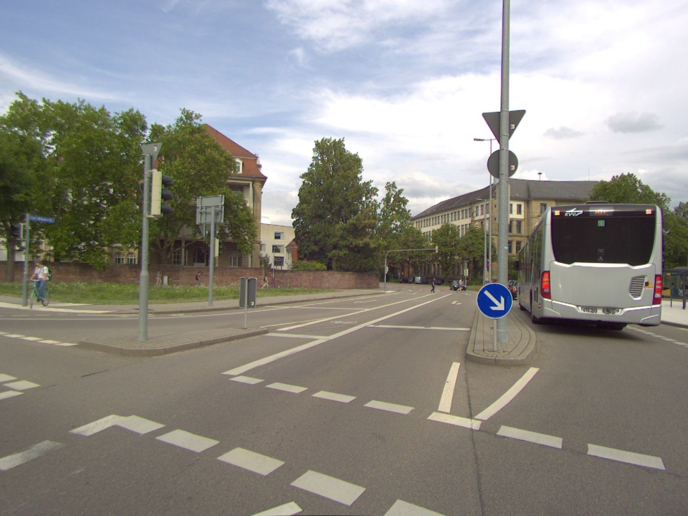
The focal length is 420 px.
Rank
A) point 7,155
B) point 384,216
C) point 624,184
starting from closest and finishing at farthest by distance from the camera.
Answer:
point 7,155 → point 384,216 → point 624,184

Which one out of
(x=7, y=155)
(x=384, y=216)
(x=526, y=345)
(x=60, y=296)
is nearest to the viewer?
(x=526, y=345)

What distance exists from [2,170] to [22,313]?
62.1 ft

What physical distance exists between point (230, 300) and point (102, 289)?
7622mm

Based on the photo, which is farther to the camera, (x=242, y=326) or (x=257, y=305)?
(x=257, y=305)

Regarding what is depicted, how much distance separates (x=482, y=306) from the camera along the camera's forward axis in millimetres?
7534

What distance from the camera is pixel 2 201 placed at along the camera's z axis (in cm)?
2640

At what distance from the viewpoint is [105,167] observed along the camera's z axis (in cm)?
4407

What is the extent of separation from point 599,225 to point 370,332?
6.02m

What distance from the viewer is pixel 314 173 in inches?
2443

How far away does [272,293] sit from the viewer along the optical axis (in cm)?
2960

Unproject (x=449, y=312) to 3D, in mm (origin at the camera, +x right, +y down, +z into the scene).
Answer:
(3925, 1964, 15959)

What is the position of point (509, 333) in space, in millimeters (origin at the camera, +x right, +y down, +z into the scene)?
(3497, 1547, 9156)

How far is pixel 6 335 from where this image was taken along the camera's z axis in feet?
26.5

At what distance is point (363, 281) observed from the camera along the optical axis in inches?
2437

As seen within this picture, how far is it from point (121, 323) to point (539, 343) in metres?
10.3

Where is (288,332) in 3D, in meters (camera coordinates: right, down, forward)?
(-1.33, 1.69, 10.00)

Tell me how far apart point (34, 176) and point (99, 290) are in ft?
43.9

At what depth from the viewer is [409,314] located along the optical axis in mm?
14847

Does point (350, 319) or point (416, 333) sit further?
point (350, 319)

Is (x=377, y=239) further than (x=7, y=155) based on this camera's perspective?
Yes

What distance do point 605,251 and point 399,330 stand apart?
205 inches

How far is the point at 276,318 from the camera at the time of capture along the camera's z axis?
13.3m
